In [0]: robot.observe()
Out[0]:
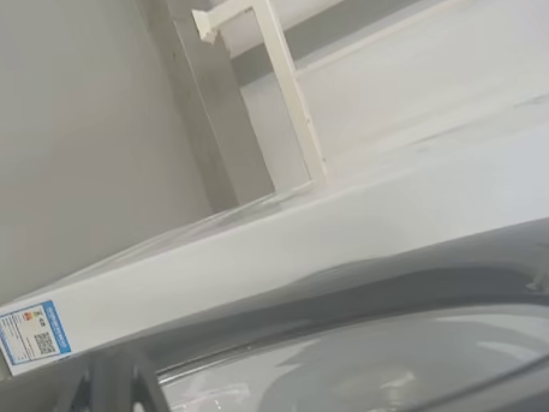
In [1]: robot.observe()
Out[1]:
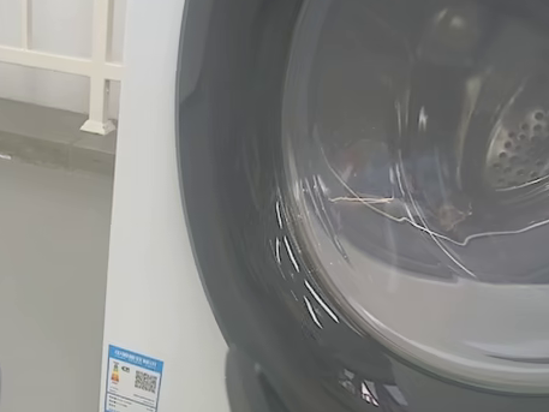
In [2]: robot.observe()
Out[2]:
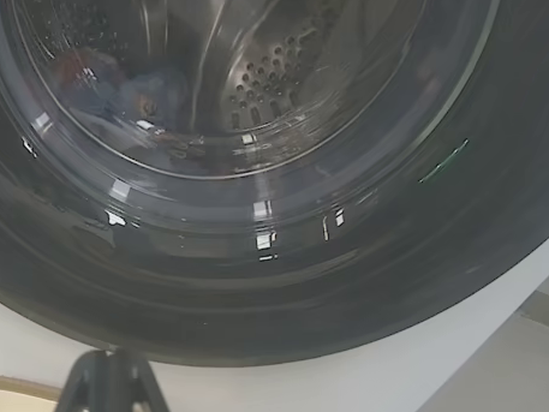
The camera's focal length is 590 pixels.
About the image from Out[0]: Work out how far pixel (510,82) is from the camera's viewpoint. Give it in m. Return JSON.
{"estimate_m": 1.24}
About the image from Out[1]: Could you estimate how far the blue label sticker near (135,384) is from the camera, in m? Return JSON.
{"estimate_m": 0.66}
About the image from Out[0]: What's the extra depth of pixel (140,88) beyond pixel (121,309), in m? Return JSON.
{"estimate_m": 0.67}
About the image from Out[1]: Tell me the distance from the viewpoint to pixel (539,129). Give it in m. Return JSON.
{"estimate_m": 0.51}
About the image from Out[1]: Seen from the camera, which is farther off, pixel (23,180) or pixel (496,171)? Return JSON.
{"estimate": "pixel (23,180)"}
